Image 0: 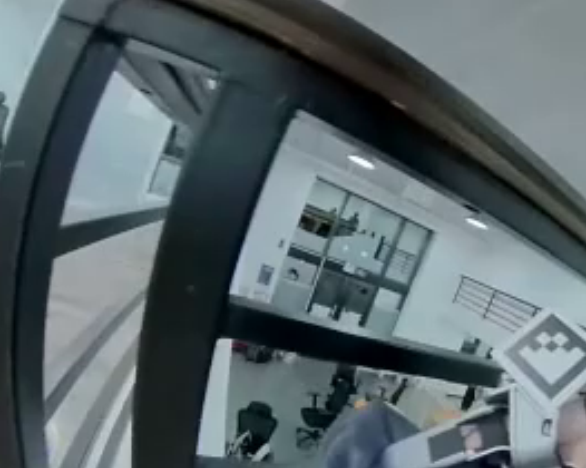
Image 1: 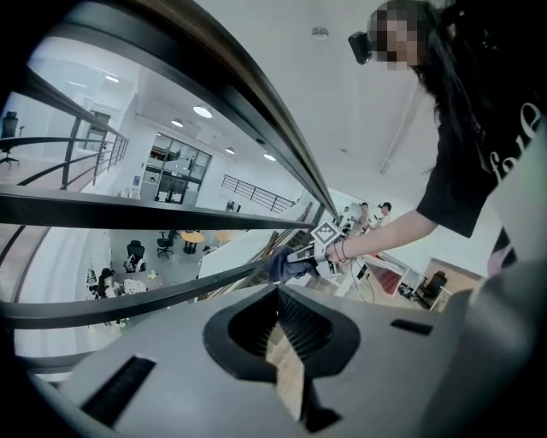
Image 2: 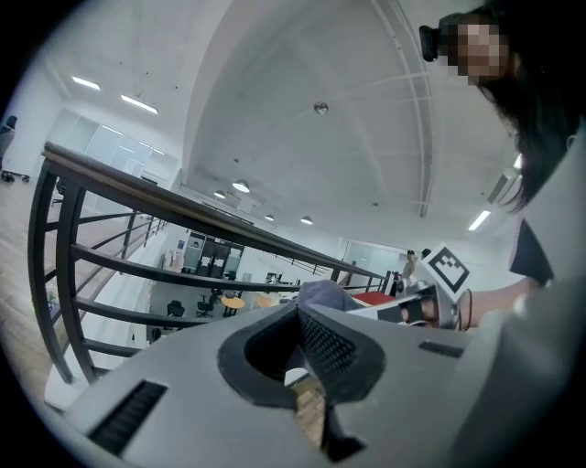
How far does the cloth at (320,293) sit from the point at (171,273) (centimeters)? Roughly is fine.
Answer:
50
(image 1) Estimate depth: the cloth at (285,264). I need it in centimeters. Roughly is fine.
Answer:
43
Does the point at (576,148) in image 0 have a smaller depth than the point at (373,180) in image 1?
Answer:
Yep.
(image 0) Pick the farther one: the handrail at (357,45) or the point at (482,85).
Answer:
point at (482,85)
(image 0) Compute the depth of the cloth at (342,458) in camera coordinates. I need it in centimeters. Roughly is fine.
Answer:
23
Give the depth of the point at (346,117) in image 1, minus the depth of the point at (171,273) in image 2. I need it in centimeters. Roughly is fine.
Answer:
220
